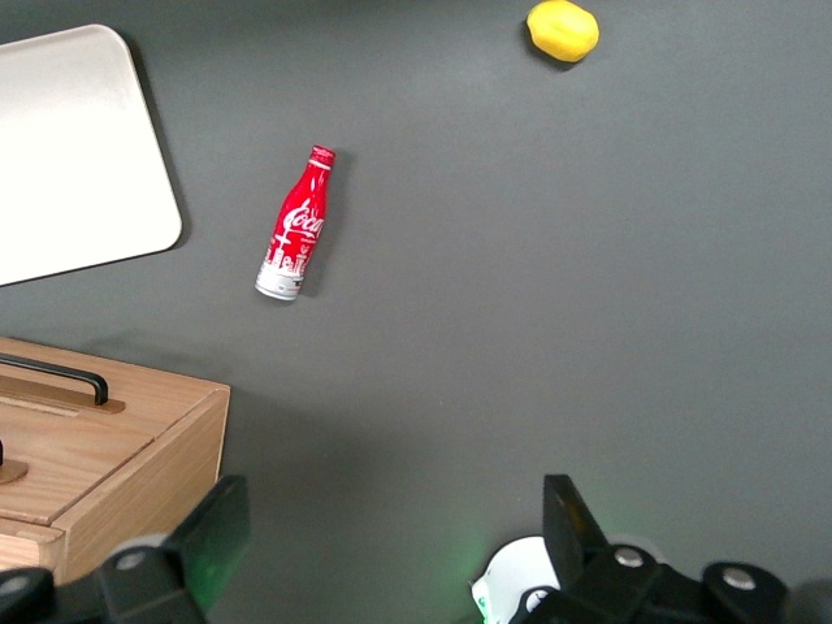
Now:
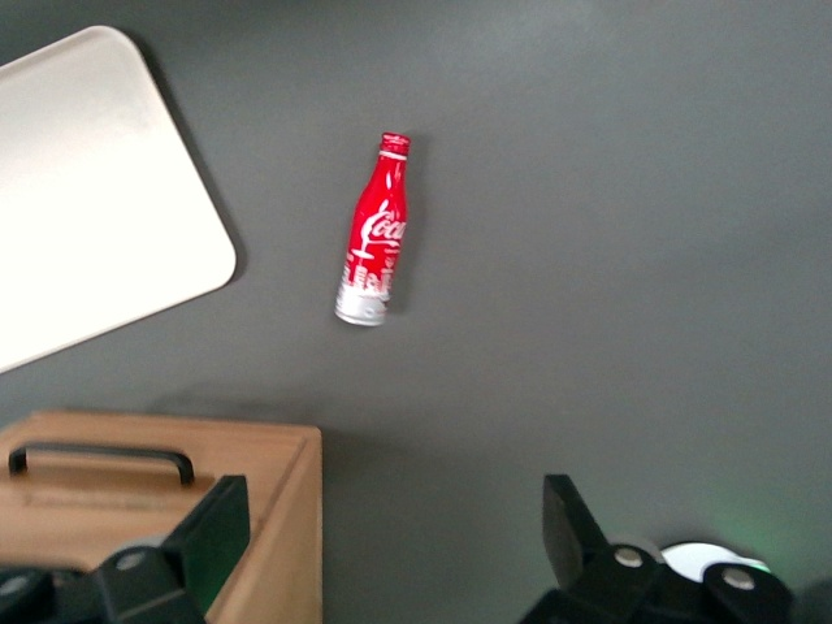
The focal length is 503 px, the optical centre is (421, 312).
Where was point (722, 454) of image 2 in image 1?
[570, 458]
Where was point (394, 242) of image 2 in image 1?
[309, 233]
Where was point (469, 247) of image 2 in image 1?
[376, 249]
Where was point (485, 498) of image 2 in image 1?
[365, 469]
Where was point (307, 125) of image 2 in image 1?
[256, 130]
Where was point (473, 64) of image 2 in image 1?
[396, 104]
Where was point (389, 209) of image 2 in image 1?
[309, 207]
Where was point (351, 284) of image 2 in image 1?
[270, 262]
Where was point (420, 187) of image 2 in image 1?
[341, 194]
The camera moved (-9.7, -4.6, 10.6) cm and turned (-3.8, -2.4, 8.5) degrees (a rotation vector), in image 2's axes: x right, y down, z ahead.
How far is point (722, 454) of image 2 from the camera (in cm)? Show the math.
Match in image 1: (570, 458)
Lens distortion: small
Without the rotation = (570, 458) rotated by (3.8, 2.4, -8.5) degrees = (608, 399)
Parallax in x = 608 − 722 = -114 px
Pixels from centre = 608 − 421 = 187 px
Depth = (focal length × move right − pixels from centre × move ahead) / parallax = (503 × (-9.7) − 187 × 10.6) / (-114) = (-4879.1 − 1982.2) / (-114) = -6861.3 / (-114) = 60.2 cm
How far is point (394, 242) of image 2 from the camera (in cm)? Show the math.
Match in image 1: (309, 233)
Lens distortion: small
Without the rotation = (309, 233) rotated by (3.8, 2.4, -8.5) degrees = (317, 215)
Parallax in x = 317 − 394 = -77 px
Pixels from centre = 317 − 421 = -104 px
Depth = (focal length × move right − pixels from centre × move ahead) / parallax = (503 × (-9.7) − (-104) × 10.6) / (-77) = (-4879.1 − (-1102.4)) / (-77) = -3776.7 / (-77) = 49.0 cm
